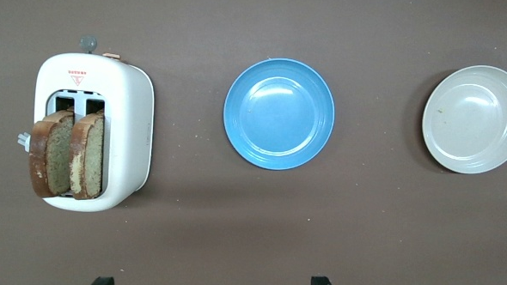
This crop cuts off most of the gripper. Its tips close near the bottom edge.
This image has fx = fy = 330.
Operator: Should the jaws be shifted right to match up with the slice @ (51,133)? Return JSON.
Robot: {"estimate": false}
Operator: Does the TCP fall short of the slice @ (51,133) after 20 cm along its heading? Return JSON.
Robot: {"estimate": true}
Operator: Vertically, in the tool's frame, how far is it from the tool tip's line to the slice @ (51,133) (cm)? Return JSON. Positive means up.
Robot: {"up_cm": 7.1}
